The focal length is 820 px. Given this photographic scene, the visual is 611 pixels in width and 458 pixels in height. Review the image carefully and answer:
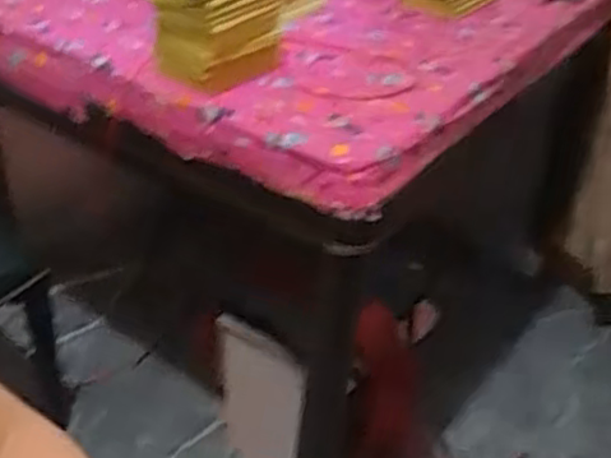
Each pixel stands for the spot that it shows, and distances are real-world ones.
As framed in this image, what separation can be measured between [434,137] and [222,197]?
346mm

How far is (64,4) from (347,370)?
2.836 ft

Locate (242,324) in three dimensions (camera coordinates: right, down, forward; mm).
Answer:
(-118, 176, 1554)

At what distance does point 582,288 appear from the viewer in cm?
213.6

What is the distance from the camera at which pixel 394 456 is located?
5.763ft

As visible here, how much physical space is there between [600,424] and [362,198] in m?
1.048

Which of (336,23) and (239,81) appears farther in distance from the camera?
(336,23)

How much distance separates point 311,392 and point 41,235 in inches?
32.16

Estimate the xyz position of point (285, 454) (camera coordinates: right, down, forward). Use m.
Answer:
(-0.043, 0.436, 1.661)

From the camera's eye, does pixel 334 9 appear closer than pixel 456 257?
Yes

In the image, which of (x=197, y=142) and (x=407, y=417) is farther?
(x=407, y=417)

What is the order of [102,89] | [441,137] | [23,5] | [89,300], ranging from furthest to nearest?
[89,300] → [23,5] → [102,89] → [441,137]

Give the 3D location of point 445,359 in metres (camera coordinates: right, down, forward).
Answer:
(0.292, 0.270, 1.809)

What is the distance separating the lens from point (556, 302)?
85.38 inches

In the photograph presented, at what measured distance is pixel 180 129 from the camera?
1.208 meters

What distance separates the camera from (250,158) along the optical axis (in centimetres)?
115.7

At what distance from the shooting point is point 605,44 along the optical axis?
1773mm

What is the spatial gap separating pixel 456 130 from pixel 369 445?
0.804 metres

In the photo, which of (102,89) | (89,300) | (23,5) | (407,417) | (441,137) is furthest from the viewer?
(89,300)

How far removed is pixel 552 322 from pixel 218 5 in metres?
1.346

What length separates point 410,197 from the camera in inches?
49.28

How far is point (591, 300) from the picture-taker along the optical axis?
212.2cm

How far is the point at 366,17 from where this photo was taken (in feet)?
5.068
